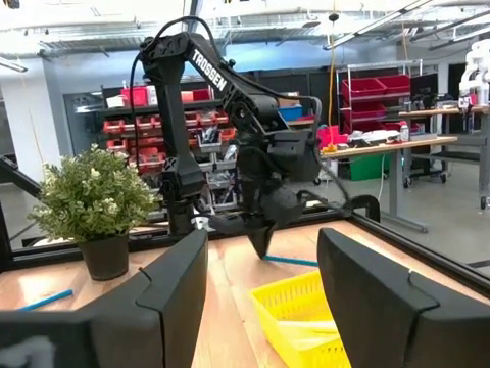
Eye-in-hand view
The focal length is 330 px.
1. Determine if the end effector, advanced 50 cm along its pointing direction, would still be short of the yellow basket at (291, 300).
No.
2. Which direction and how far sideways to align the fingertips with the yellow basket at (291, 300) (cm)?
6 right
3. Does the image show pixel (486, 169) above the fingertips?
Yes.
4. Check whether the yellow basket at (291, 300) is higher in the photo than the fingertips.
No.
